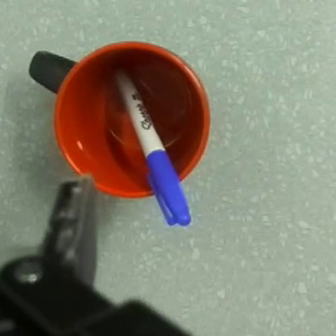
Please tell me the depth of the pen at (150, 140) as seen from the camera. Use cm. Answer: 38.9 cm
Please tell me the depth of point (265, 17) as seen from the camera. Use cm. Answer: 44.1 cm
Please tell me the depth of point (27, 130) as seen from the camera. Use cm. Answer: 47.2 cm
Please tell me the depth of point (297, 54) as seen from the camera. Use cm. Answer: 44.4 cm
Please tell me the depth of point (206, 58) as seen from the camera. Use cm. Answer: 45.0 cm
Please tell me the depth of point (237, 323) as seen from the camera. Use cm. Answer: 48.2 cm
